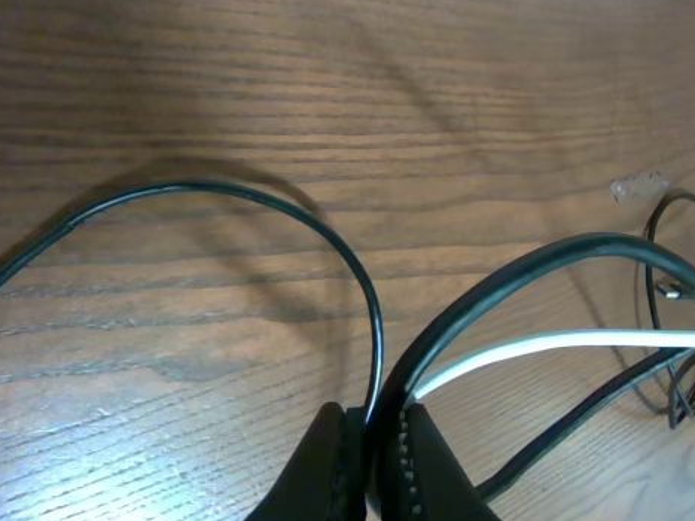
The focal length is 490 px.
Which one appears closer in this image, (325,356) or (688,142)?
(325,356)

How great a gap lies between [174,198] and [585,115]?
27.1 centimetres

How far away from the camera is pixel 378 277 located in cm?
22.8

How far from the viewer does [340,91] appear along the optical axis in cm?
21.8

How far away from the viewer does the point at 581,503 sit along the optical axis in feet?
1.023

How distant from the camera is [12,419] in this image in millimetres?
156

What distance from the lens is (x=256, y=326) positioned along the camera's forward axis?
0.648ft

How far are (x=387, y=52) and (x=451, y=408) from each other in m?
0.183

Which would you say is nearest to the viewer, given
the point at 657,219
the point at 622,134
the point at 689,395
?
the point at 622,134

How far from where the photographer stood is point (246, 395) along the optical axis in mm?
195

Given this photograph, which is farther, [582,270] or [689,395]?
[689,395]

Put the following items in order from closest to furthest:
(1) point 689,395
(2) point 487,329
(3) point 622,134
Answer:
(2) point 487,329 → (3) point 622,134 → (1) point 689,395

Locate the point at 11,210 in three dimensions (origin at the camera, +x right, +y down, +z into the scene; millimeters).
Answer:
(-105, -16, 156)

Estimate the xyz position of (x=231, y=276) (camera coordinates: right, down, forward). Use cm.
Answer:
(-4.5, 0.6, 19.2)

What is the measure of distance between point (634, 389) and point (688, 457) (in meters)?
0.114

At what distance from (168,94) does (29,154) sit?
50 millimetres

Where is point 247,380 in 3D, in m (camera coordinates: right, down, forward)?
(-0.039, 0.048, 0.195)

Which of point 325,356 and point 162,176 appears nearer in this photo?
point 162,176

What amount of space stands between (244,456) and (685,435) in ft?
1.268

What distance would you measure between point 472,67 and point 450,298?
127mm

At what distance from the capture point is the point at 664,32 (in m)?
0.373

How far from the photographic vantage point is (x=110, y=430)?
170mm

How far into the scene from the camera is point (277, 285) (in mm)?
202
